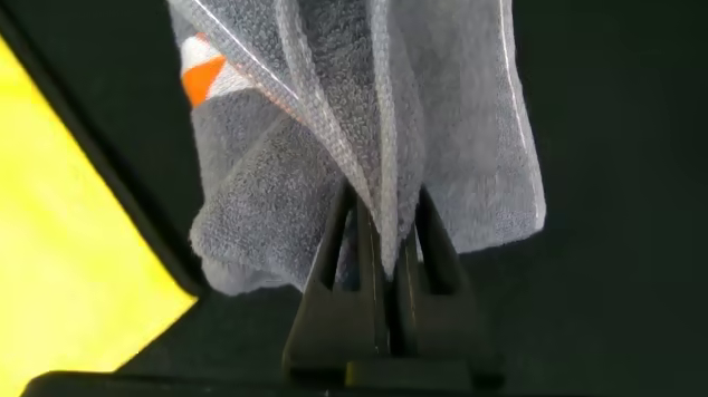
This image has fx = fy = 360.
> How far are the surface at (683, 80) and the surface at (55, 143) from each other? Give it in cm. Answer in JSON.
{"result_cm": 33.9}
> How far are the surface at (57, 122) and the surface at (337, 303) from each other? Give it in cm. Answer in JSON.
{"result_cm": 20.0}
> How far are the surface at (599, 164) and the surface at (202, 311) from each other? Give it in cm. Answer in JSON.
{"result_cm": 22.7}
